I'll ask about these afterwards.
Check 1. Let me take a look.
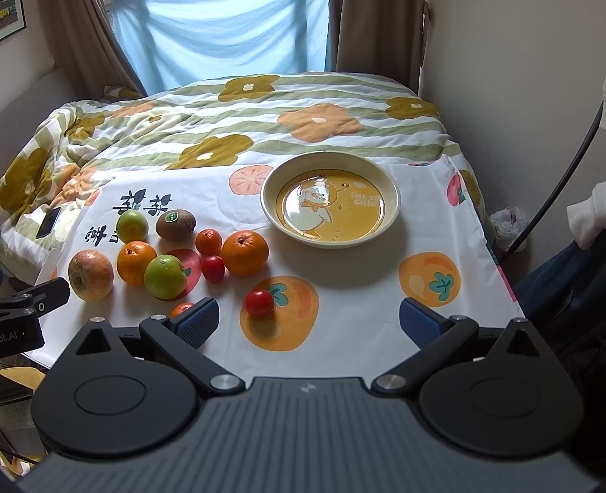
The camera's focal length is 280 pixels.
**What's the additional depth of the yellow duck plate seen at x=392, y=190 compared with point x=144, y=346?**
My estimate is 32.6 cm.

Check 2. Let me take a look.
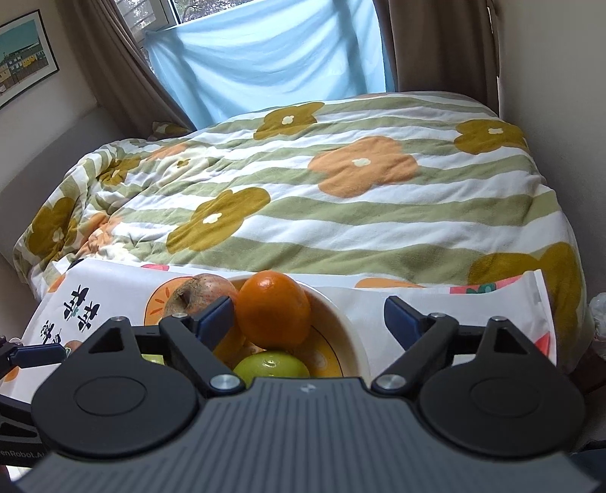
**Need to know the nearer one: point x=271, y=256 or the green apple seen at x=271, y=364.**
It looks like the green apple seen at x=271, y=364 is nearer.

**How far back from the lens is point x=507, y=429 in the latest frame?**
Around 3.4 cm.

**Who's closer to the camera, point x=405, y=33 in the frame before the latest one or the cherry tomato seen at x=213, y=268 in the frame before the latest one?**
I'd say the cherry tomato seen at x=213, y=268 in the frame before the latest one.

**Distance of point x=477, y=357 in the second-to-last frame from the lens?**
7.6 cm from the camera.

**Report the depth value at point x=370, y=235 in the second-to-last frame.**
Maybe 34.1 cm.

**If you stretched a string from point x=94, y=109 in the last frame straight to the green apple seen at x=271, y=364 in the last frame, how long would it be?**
~195.8 cm

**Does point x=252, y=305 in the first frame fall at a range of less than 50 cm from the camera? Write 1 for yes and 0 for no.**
1

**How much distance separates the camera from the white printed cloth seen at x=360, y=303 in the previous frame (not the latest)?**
Around 32.1 cm.

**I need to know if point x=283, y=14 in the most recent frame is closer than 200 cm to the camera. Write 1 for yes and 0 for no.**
1

